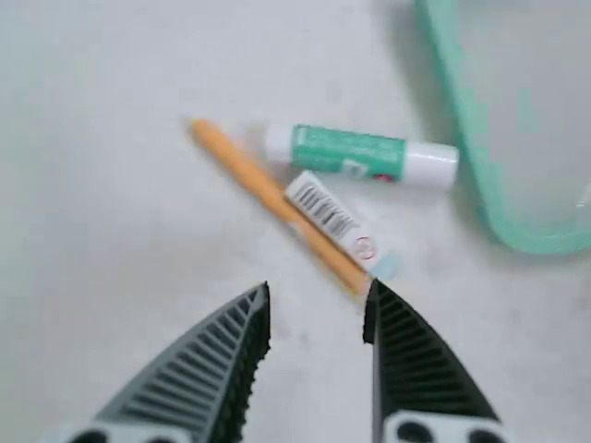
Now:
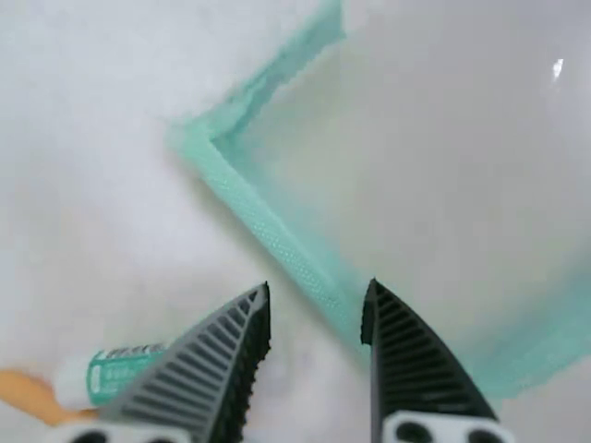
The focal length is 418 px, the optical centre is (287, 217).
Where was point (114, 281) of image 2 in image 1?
[328, 72]
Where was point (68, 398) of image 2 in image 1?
[271, 141]
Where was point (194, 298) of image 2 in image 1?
[383, 104]
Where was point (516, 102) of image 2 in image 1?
out of view
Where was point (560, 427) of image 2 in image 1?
out of view
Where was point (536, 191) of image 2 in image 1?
out of view
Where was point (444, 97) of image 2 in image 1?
out of view
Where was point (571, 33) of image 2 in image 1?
out of view
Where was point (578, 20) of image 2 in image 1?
out of view
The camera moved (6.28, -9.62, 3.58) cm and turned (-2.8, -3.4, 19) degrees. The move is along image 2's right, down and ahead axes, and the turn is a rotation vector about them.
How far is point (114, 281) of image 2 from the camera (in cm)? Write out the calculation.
Match in image 1: (328, 72)
Lens distortion: small
Corrected for the turn = (328, 72) rotated by (2.8, 3.4, -19) degrees = (300, 39)
Parallax in y = 39 − 281 = -242 px
Pixels from centre = 39 − 217 = -178 px
Depth = (focal length × move down − pixels from centre × move ahead) ÷ parallax = (418 × (-9.62) − (-178) × 3.58) ÷ (-242) = (-4021.16 − (-637.24)) ÷ (-242) = -3383.92 ÷ (-242) = 14.0 cm
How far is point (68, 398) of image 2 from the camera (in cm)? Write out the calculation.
Match in image 1: (271, 141)
Lens distortion: small
Corrected for the turn = (271, 141) rotated by (2.8, 3.4, -19) degrees = (268, 126)
Parallax in y = 126 − 398 = -272 px
Pixels from centre = 126 − 217 = -91 px
Depth = (focal length × move down − pixels from centre × move ahead) ÷ parallax = (418 × (-9.62) − (-91) × 3.58) ÷ (-272) = (-4021.16 − (-325.78)) ÷ (-272) = -3695.38 ÷ (-272) = 13.6 cm
